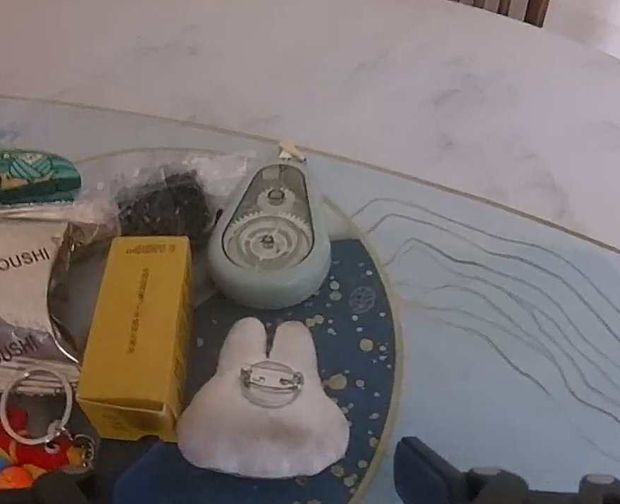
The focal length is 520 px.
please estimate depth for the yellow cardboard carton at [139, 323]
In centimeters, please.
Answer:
16.5
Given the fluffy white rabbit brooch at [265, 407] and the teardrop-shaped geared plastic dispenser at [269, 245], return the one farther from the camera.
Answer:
teardrop-shaped geared plastic dispenser
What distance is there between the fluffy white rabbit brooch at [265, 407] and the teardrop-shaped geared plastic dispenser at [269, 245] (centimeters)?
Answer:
7.9
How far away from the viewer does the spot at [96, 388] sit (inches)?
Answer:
5.8
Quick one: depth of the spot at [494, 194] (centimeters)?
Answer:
26.3
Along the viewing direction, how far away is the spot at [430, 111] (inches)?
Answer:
12.4
